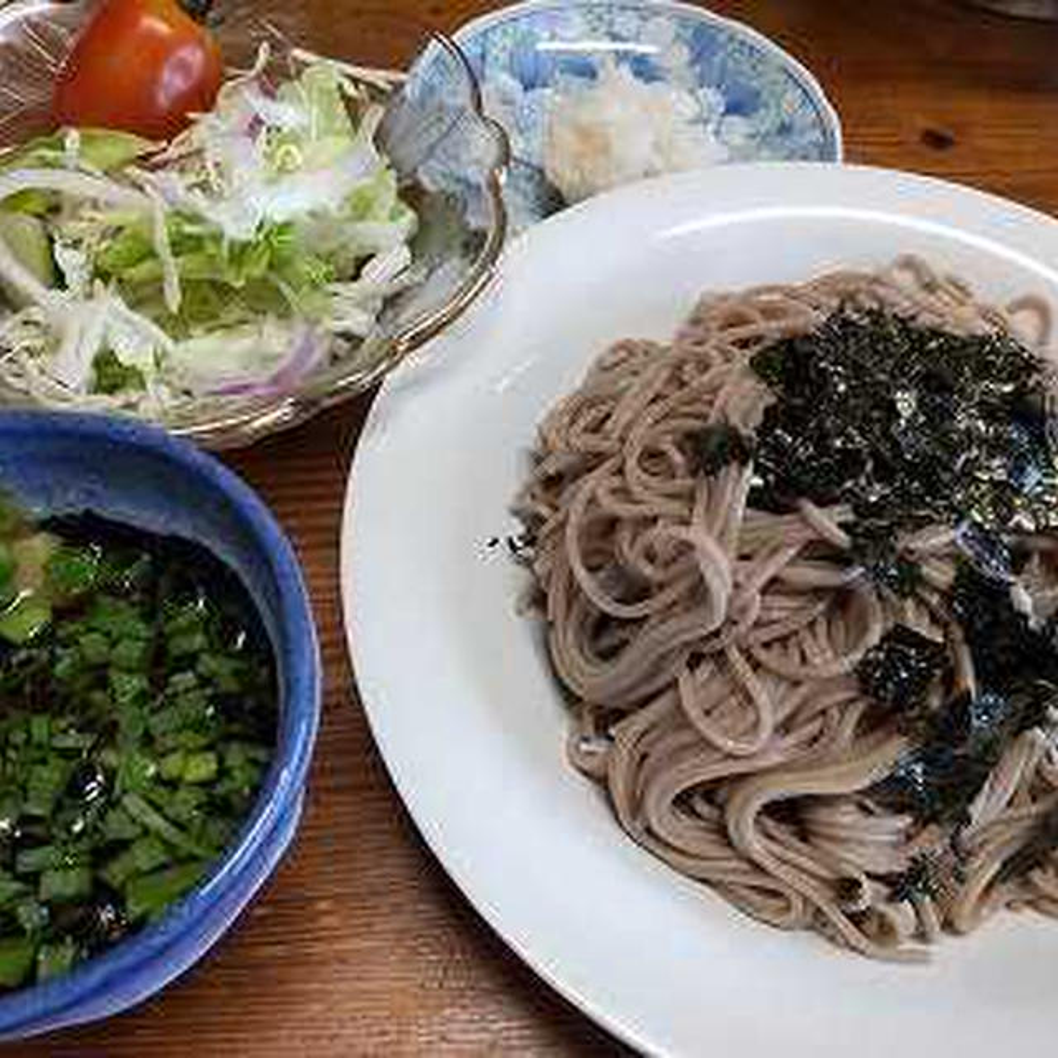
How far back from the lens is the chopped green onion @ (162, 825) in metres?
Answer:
Roughly 0.488 m from the viewpoint.
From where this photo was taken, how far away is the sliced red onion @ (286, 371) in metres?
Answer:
Looks like 0.590 m.
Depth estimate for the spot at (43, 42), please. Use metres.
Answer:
About 0.662 m.
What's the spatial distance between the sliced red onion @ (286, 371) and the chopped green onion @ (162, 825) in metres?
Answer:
The distance is about 0.142 m.
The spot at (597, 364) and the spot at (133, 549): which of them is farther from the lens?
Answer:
The farther one is the spot at (597, 364).
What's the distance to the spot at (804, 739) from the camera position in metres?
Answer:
About 0.544 m.
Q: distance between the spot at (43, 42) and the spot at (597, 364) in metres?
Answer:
Estimated: 0.181 m.
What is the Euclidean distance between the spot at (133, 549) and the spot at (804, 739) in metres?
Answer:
Estimated: 0.154 m.
